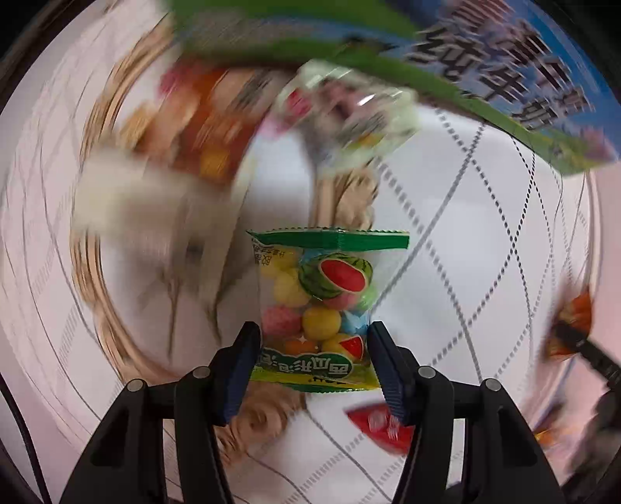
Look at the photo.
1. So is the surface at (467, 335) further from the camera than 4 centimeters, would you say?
yes
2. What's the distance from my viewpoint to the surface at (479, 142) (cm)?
8.5 centimeters
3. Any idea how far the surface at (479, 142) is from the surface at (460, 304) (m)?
0.079 meters
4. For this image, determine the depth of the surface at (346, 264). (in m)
0.084 meters
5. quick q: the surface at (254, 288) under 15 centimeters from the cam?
yes
